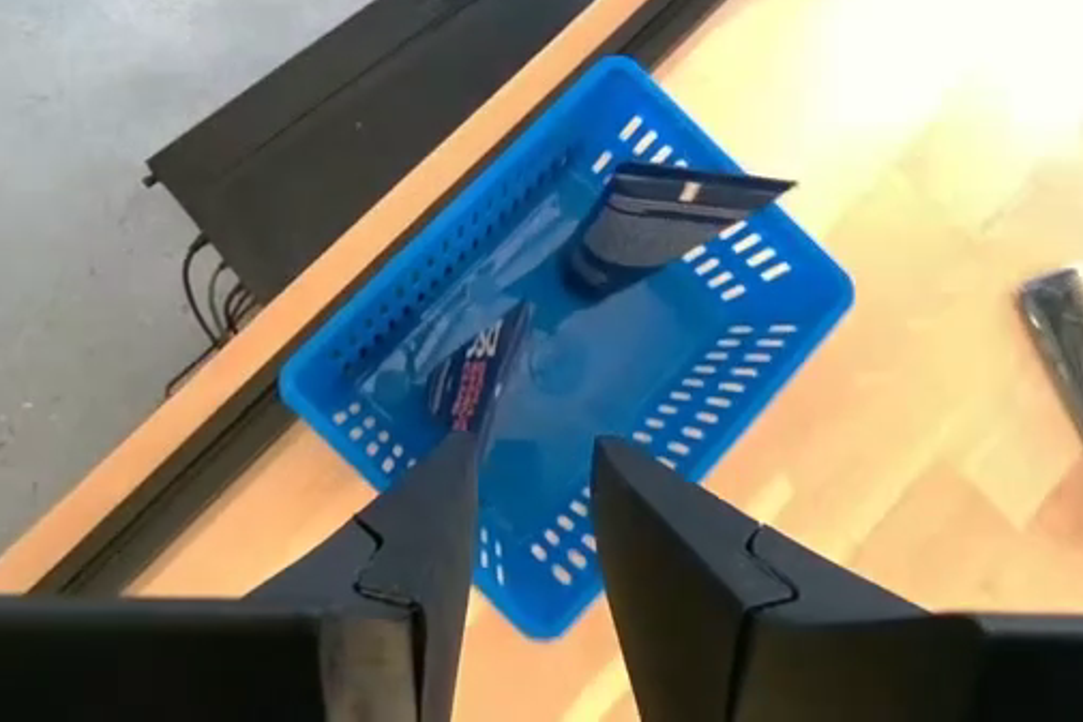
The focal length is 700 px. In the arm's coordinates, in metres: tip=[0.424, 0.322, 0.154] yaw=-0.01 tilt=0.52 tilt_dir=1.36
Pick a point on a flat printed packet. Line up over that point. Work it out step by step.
Flat printed packet: at (483, 369)
Where the gripper would land: (450, 458)
Gap right in the image ≈ 0.010 m
Gap up in the image ≈ 0.031 m
Image right, in the arm's axes = (cos(yaw), sin(yaw)) = (cos(-0.01), sin(-0.01)) = (1.000, -0.010)
Image up, in the arm's axes = (-sin(yaw), cos(yaw)) = (0.010, 1.000)
Move = gap right × image right + gap up × image up = 0.010 × (1.000, -0.010) + 0.031 × (0.010, 1.000) = (0.010, 0.031) m
Target = tip + move = (0.424, 0.322) + (0.010, 0.031) = (0.434, 0.353) m
Distance to move = √(0.010² + 0.031²) = 0.033 m
Lined up before moving (within 0.02 m)? 0.033 ≥ 0.02, so no
